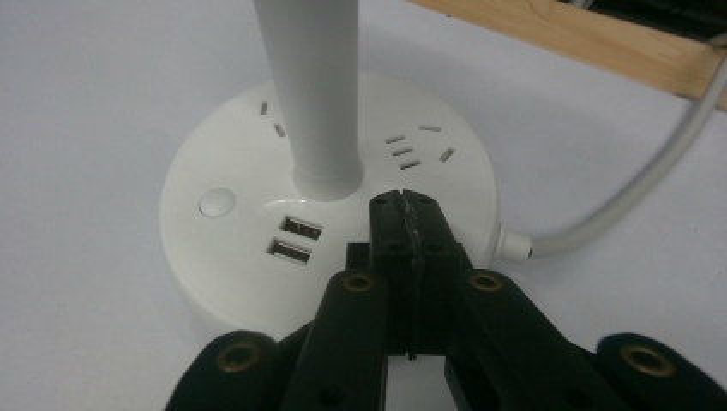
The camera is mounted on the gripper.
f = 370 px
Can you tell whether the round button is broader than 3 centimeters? No.
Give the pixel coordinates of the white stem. x=314, y=93
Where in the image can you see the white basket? Can't see any white basket.
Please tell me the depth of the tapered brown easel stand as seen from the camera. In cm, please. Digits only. No tapered brown easel stand in view.
